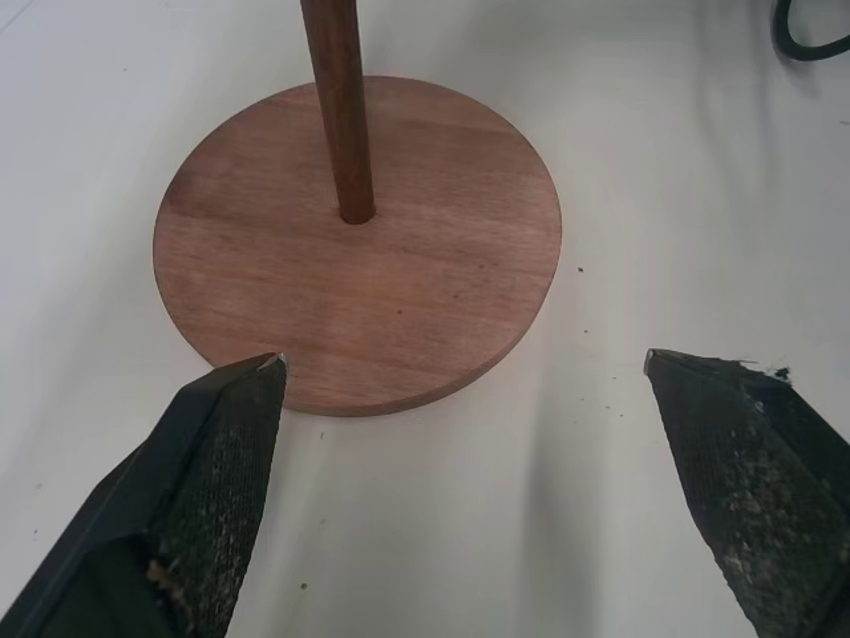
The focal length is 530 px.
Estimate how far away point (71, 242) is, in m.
0.190
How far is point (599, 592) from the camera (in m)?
0.138
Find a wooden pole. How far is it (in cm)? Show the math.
Location: (336, 118)
Edge pixels: (321, 113), (366, 106)
Span in the image = √((366 - 321)² + (113 - 106)²) = 46 px
True span ≈ 1.2 cm
Distance = focal length · true span / span in the image = 530 · 1.2 / 46 = 13.8 cm
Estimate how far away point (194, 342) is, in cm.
15.9
